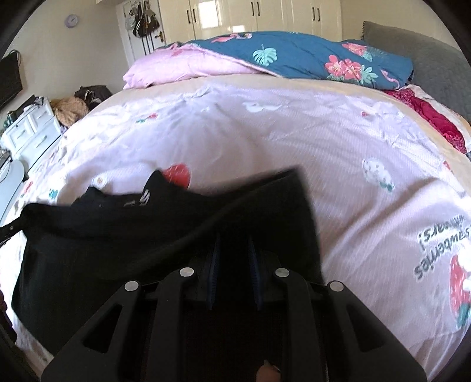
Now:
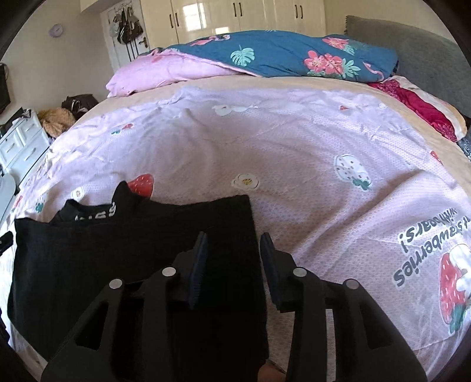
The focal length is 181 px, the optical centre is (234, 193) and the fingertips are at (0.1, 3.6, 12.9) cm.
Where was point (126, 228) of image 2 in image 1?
[158, 218]
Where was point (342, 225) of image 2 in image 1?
[373, 222]
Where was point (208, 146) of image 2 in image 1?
[244, 141]
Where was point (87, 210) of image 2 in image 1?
[112, 199]
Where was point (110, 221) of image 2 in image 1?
[141, 210]
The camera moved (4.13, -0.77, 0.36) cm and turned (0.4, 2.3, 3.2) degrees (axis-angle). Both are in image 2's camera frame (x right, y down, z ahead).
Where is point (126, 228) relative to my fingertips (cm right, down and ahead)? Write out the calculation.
In image 1: (158, 218)
Lens distortion: too large to triangulate
Estimated depth ≈ 16.9 cm
Right of the camera ≈ -11.7 cm
Down from the camera ≈ 3.9 cm
Offset = (right, down, depth) − fingertips = (-11.7, 3.9, 16.9) − (0.1, 3.6, 12.9) = (-11.8, 0.3, 4.0) cm
Between the fingers? no
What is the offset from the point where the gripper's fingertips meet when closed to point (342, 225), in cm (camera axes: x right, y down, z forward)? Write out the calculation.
In image 1: (373, 222)
Lens distortion: too large to triangulate
Estimated depth ≈ 15.5 cm
Right of the camera ≈ 10.8 cm
Down from the camera ≈ 3.3 cm
Offset = (right, down, depth) − fingertips = (10.8, 3.3, 15.5) − (0.1, 3.6, 12.9) = (10.7, -0.3, 2.6) cm
Between the fingers? no
